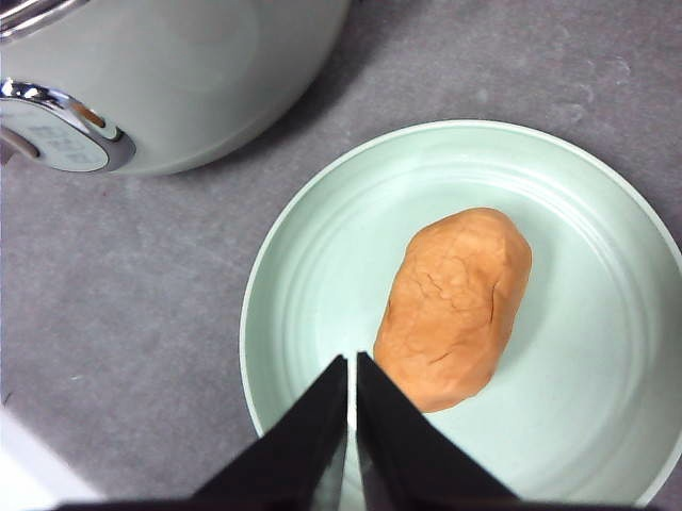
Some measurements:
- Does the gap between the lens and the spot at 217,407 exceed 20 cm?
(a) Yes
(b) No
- a
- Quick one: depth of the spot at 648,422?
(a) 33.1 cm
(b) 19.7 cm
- b
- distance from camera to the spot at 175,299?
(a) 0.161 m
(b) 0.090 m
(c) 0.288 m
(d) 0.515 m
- c
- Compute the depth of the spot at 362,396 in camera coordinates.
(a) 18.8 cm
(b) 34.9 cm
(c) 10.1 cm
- c
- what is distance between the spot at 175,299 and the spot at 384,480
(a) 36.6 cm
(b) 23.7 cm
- b
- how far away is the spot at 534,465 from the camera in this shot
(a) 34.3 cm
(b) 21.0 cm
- b
